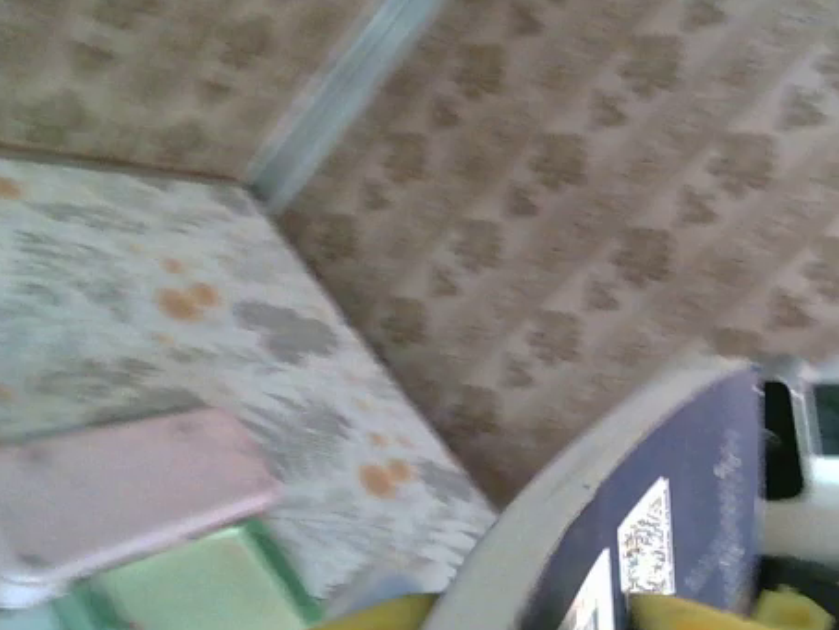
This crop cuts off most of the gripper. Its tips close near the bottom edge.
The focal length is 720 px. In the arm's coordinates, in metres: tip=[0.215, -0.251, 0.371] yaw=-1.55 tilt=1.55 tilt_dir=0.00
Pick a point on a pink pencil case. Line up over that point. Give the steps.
Pink pencil case: at (98, 501)
Spot straight below the gripper: (533, 626)
Gap right in the image ≈ -0.059 m
Gap up in the image ≈ 0.273 m
Image right, in the arm's axes = (cos(yaw), sin(yaw)) = (cos(-1.55), sin(-1.55)) = (0.021, -1.000)
Image up, in the arm's axes = (-sin(yaw), cos(yaw)) = (1.000, 0.021)
Move = gap right · image right + gap up · image up = -0.059 · (0.021, -1.000) + 0.273 · (1.000, 0.021) = (0.272, 0.065) m
Target = tip + move = (0.215, -0.251) + (0.272, 0.065) = (0.487, -0.186) m
Distance to move = √(0.272² + 0.065²) = 0.280 m
Lined up already (within 0.02 m)? 0.280 ≥ 0.02, so no
